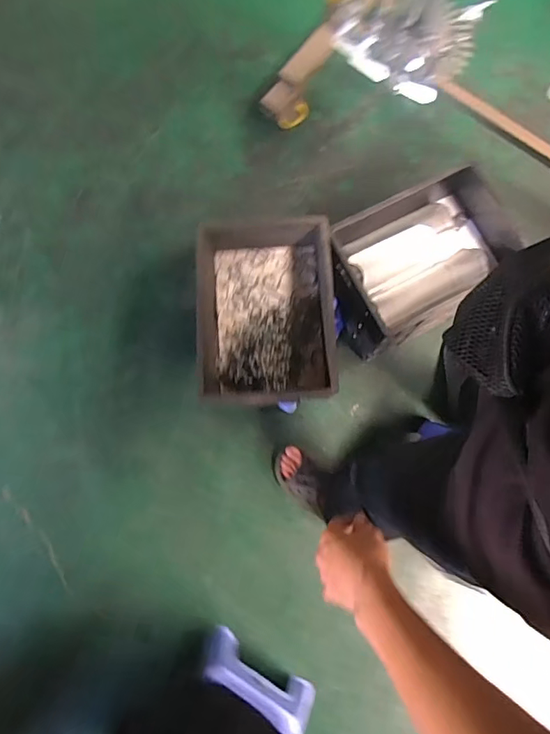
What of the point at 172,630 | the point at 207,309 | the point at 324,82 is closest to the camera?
the point at 207,309

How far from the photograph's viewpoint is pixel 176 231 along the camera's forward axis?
128.1cm

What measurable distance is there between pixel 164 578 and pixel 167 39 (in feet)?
4.808

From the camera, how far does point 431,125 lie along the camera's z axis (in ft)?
4.272

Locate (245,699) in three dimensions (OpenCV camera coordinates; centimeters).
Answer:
(-5.5, 63.3, 99.1)

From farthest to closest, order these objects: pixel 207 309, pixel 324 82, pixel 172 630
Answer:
pixel 324 82 > pixel 172 630 > pixel 207 309

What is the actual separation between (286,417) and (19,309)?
0.718 meters

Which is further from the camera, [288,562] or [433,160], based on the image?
[433,160]

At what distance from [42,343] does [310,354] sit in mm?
680

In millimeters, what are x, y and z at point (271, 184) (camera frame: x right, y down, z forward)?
(-9, -513, 1335)

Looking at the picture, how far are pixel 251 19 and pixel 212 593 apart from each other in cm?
160.2

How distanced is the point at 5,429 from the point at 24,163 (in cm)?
78.8

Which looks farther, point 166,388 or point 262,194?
point 262,194

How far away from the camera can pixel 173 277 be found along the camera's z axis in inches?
51.05

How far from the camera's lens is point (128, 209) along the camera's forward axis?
1.254 m

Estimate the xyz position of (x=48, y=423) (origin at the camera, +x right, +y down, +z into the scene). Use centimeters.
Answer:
(-54.1, 13.0, 119.8)

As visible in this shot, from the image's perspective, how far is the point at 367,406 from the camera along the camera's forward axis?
4.005ft

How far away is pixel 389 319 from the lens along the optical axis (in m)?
1.001

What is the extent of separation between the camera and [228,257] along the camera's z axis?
3.358 ft

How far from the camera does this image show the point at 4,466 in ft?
3.942

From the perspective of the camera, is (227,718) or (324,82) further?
(324,82)

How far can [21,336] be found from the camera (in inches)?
47.85

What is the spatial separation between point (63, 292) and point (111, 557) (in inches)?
25.57
